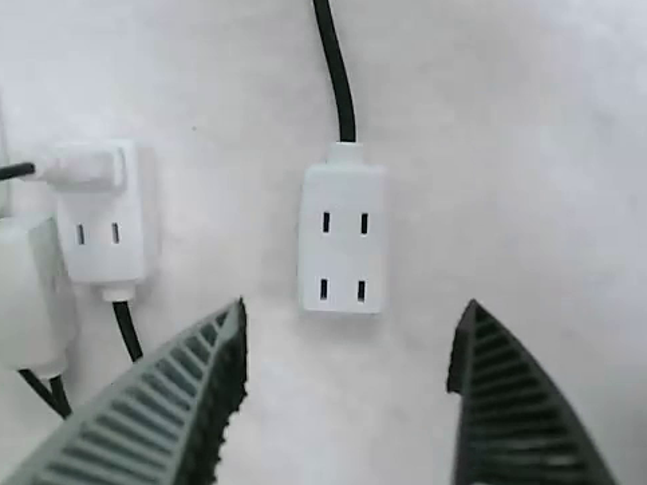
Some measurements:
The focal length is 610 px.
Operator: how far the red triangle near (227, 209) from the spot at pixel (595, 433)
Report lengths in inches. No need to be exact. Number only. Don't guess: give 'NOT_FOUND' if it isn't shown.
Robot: NOT_FOUND
Operator: Point to a white outlet socket, then give the depth in inches. Don't guess: give 'NOT_FOUND' if it isn't shown.
Robot: (343, 241), 8 in
